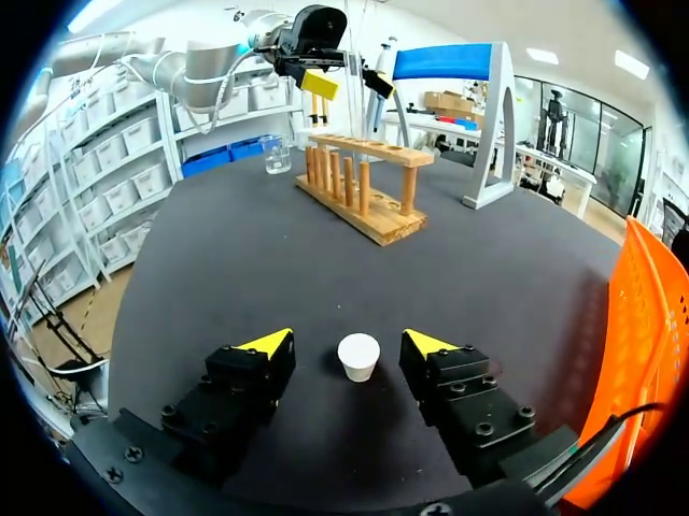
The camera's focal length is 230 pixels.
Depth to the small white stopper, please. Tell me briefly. Somewhere near 10.5 cm.
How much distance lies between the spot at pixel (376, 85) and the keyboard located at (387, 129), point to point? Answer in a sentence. I don't see the keyboard anywhere in the frame.
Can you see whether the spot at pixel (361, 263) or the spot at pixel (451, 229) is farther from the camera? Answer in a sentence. That would be the spot at pixel (451, 229).
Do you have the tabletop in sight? yes
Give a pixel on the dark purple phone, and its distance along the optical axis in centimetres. I don't see the dark purple phone anywhere in the frame.
